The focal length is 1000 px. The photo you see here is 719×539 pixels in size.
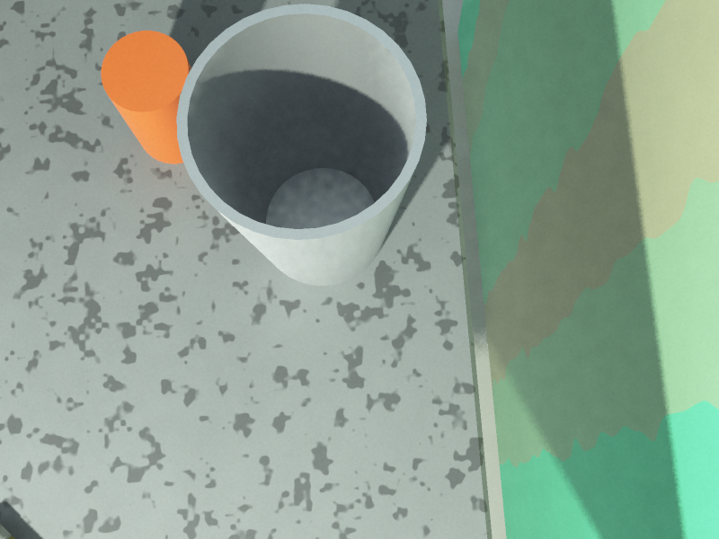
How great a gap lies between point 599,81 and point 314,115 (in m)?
0.327

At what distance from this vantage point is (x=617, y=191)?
59.7 cm

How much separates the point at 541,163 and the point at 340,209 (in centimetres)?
48.1

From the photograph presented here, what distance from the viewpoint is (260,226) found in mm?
273

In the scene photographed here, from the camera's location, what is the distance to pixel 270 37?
29.5cm

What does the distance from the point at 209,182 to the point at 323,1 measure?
0.150 meters

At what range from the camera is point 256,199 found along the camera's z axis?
1.203 ft

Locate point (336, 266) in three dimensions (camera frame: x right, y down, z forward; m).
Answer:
(-0.008, -0.001, 0.334)

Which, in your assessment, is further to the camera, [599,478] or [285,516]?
[599,478]

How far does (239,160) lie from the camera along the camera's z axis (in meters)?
0.337

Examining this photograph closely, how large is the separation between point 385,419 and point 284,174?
100 millimetres

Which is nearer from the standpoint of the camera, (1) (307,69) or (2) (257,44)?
(2) (257,44)

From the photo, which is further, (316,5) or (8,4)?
(8,4)

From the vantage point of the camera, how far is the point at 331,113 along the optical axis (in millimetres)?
344

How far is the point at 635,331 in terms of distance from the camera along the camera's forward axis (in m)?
0.578

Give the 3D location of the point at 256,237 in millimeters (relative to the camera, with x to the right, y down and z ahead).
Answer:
(-29, -9, 285)

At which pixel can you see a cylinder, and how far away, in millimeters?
(147, 89), 343 millimeters

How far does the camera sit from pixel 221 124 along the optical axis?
311mm
